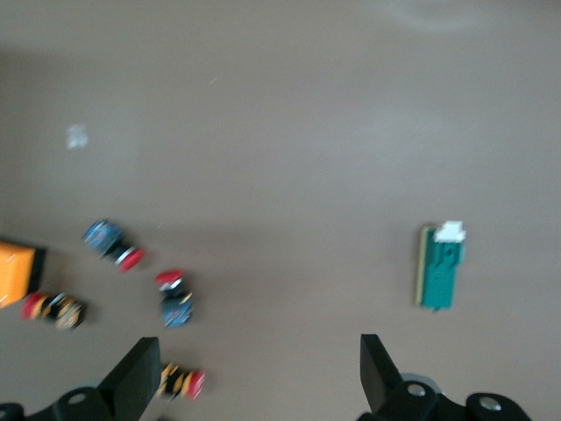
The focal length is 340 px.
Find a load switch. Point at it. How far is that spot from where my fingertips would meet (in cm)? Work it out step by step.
Where the fingertips would meet: pixel (261, 342), depth ≈ 16.4 cm
Load switch: pixel (440, 265), depth ≈ 48.7 cm
Ahead = object depth - fingertip depth = 48.7 - 16.4 = 32.3 cm
Right of the fingertips ≈ 23.7 cm
Down from the fingertips ≈ 1.1 cm
Distance = √(ahead² + right² + down²) = √(32.3² + 23.7² + 1.1²) = 40.1 cm
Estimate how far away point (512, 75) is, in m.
0.498
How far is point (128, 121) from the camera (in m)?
0.491
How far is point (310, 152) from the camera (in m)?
0.502
